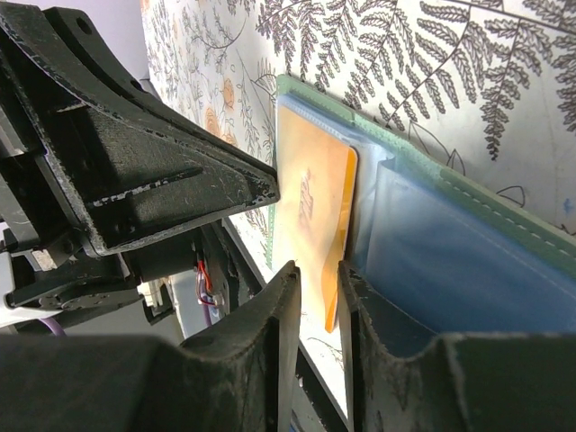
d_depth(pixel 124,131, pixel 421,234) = 6.3 centimetres.
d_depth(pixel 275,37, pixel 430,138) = 6.8 centimetres.
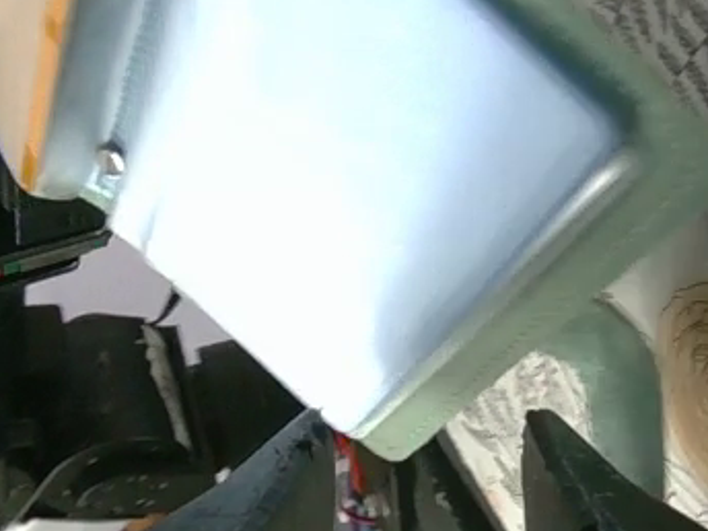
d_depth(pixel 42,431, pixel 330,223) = 24.5 centimetres.
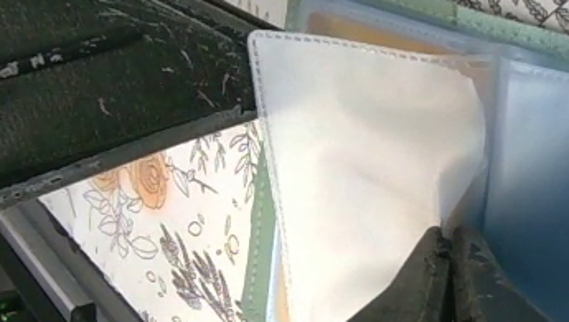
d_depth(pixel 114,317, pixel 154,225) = 4.7 centimetres.
